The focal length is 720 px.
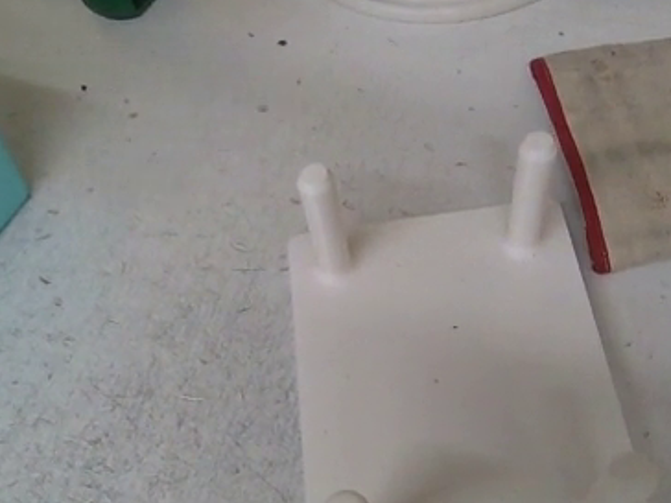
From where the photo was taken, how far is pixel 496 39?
39.4 centimetres

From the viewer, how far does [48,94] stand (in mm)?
408

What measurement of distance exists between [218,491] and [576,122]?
0.749ft

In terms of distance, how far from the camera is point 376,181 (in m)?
0.35

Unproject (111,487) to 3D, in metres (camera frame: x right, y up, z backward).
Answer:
(-0.089, -0.093, -0.278)

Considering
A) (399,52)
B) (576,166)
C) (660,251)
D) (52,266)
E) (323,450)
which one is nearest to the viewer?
(323,450)

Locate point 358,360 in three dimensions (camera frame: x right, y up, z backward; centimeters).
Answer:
(0.9, -4.3, -28.0)

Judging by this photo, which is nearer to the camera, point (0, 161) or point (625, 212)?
point (625, 212)

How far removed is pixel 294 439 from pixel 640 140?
204 mm

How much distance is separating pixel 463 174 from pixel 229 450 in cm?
16.8

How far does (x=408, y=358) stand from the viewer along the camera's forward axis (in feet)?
0.91

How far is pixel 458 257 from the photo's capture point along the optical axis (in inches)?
11.97

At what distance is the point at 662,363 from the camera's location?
279 mm

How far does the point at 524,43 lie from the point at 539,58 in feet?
0.08

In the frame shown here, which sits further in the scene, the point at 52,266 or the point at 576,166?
the point at 52,266

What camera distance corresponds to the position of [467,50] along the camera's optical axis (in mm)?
392

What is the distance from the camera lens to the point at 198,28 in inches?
16.75

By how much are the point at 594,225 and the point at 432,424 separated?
0.373ft

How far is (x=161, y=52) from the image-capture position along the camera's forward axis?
418 mm

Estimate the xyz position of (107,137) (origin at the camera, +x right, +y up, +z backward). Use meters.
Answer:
(-0.119, 0.059, -0.385)

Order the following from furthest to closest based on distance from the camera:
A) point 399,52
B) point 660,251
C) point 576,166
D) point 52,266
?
point 399,52, point 52,266, point 576,166, point 660,251

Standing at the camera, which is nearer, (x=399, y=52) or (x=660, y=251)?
(x=660, y=251)

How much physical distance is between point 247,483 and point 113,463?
2.23 inches
